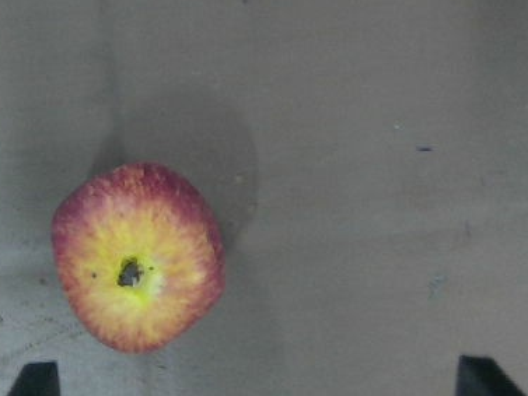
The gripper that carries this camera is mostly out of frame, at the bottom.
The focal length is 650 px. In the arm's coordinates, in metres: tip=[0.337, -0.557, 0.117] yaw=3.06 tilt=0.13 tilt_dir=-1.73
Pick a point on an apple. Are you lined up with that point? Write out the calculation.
Apple: pixel (139, 253)
Where the gripper would land: (233, 281)
Error right in the picture ~ -0.035 m
Error up in the picture ~ 0.022 m
Picture right, in the arm's axes = (cos(yaw), sin(yaw)) = (cos(3.06), sin(3.06)) = (-0.997, 0.082)
Picture up, in the arm's axes = (-sin(yaw), cos(yaw)) = (-0.082, -0.997)
Move = error right * picture right + error up * picture up = -0.035 * (-0.997, 0.082) + 0.022 * (-0.082, -0.997) = (0.033, -0.025) m
New position = tip + move = (0.337, -0.557) + (0.033, -0.025) = (0.370, -0.582) m
Distance to move = sqrt(0.033**2 + (-0.025)**2) = 0.041 m
Lined up (within 0.02 m)? 0.041 >= 0.02, so no
